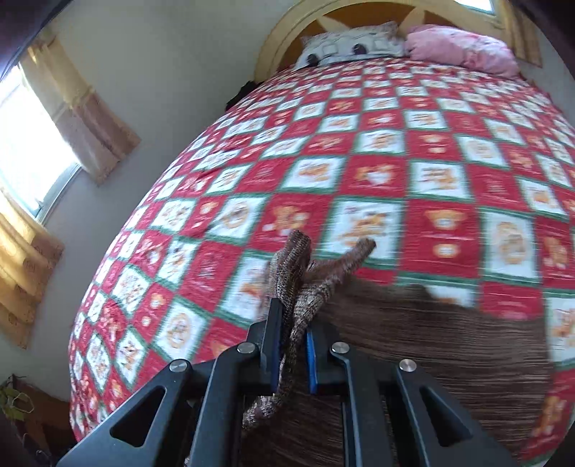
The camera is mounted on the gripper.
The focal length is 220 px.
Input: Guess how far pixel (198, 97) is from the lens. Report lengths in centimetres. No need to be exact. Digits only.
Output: 137
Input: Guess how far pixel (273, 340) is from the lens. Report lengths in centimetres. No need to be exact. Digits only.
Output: 8
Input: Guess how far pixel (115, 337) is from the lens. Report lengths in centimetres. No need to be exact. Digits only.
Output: 31
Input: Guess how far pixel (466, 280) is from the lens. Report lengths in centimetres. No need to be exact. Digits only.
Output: 16
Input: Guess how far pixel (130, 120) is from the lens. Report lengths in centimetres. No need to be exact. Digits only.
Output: 99
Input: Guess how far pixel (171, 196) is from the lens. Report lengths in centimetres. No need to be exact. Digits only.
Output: 53
